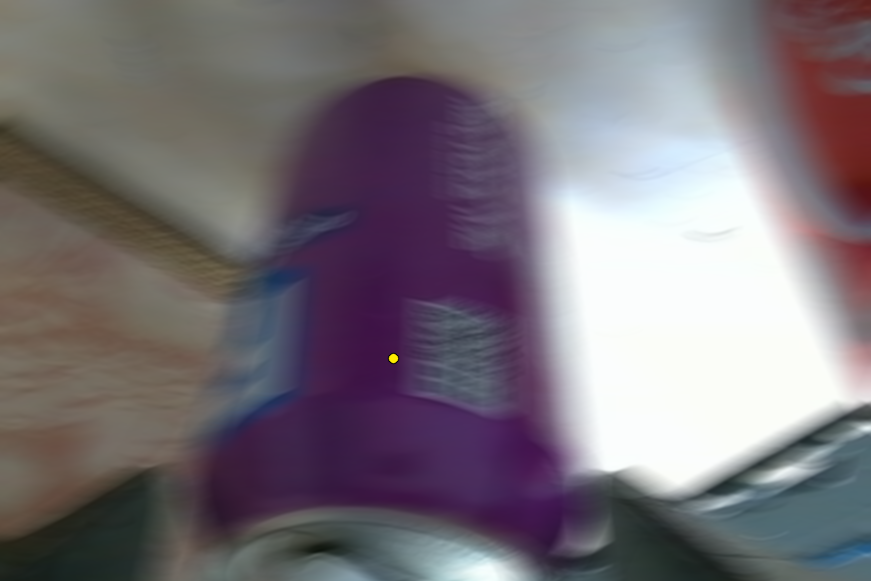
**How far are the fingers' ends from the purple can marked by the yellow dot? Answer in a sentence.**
Measured at the fingertips, my distance to the purple can marked by the yellow dot is 2 in.

